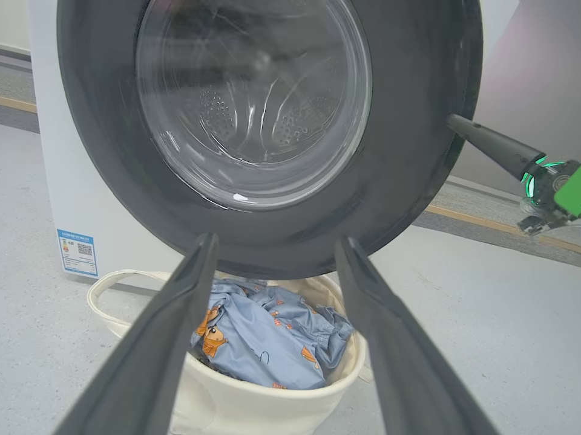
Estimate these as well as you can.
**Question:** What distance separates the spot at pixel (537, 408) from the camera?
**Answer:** 0.670 metres

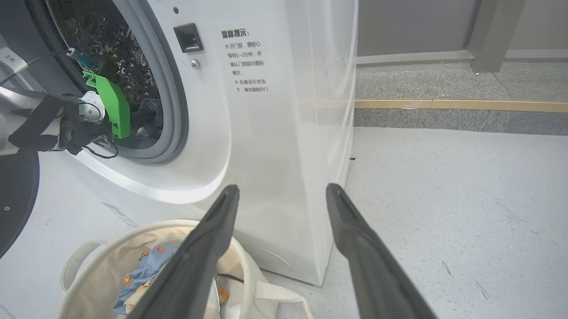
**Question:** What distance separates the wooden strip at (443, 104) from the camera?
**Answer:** 0.715 metres

